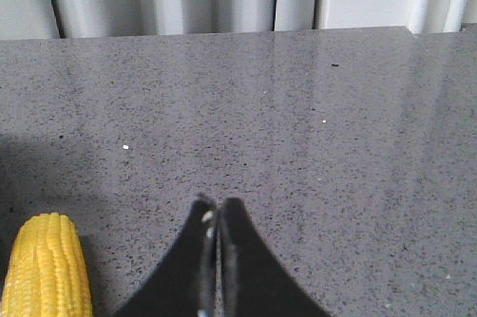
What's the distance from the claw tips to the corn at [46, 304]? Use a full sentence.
The corn at [46, 304] is located 6.7 inches from the end effector's fingertips.

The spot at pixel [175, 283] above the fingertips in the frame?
No.

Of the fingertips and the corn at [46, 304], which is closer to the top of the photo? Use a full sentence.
The fingertips are closer to the top edge than the corn at [46, 304].

